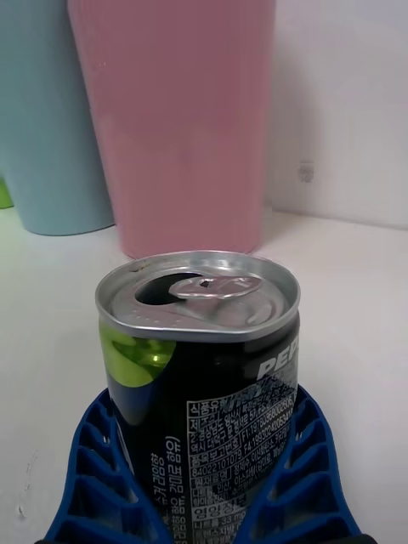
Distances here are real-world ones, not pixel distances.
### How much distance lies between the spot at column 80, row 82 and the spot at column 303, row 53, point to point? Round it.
8 in.

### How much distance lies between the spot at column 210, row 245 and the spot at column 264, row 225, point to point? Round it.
4 in.

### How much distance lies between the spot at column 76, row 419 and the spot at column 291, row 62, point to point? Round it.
14 in.

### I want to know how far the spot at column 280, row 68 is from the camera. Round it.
13 in.

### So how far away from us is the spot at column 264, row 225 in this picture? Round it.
15 in.

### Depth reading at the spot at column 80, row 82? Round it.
12 in.

